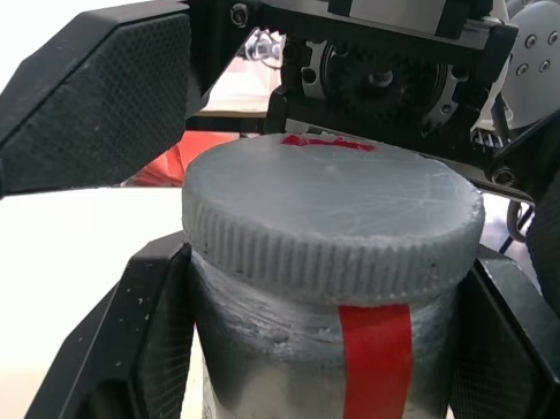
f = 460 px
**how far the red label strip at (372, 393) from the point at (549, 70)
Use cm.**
19.3 cm

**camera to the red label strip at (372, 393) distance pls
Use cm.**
6.7 cm

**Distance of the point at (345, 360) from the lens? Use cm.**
6.4 cm

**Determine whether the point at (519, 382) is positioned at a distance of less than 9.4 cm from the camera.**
Yes

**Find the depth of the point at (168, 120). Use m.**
0.087 m

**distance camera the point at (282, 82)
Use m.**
0.121 m

